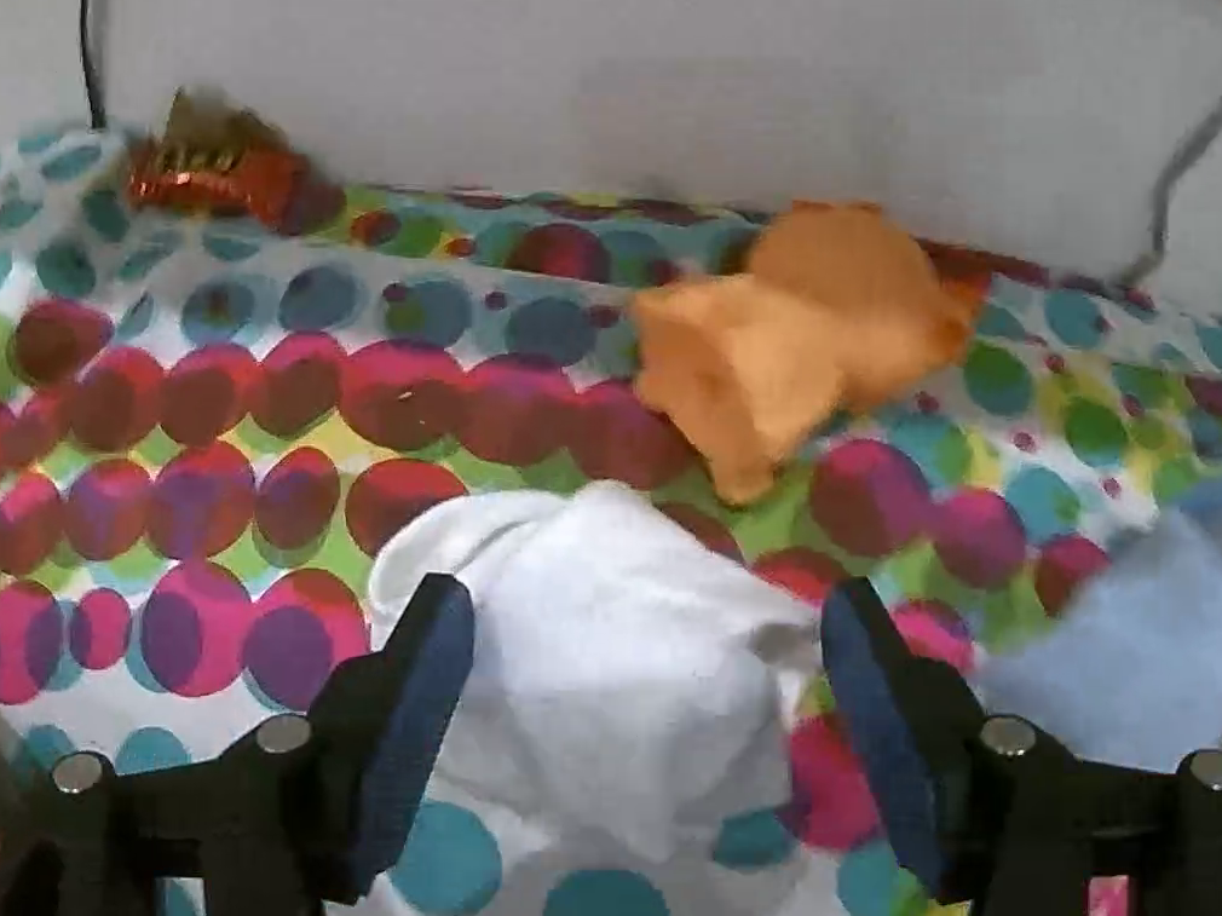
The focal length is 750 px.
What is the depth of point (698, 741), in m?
0.108
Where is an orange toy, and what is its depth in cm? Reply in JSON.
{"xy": [790, 328], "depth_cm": 14.6}
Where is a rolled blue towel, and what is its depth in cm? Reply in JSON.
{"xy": [1164, 606], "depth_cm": 11.1}
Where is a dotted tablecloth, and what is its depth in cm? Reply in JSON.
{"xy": [172, 401], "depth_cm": 17.6}
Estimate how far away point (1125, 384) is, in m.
0.197
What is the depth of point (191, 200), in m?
0.215
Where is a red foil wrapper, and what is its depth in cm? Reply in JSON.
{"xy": [211, 157], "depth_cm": 21.1}
